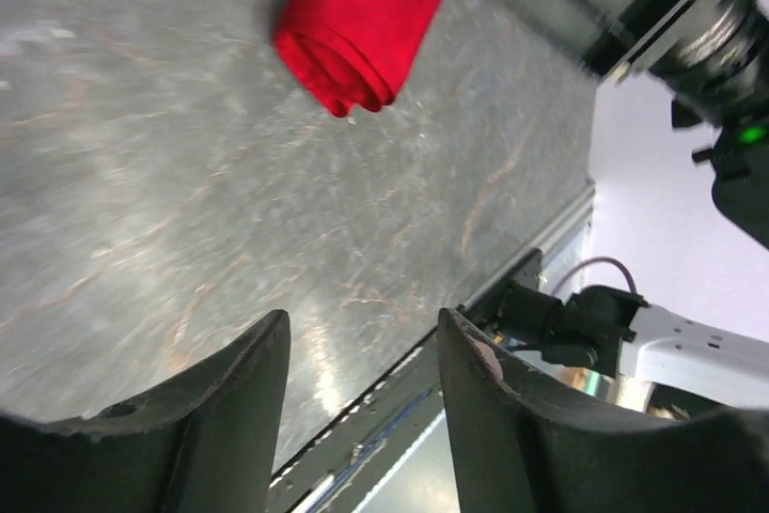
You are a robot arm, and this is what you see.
Does the TCP fall short of the cloth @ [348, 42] after 100mm along its heading? (Y/N)
Y
How far is the cloth laterally from where the fingertips are? Answer in a sentence.
It comes to 7mm left.
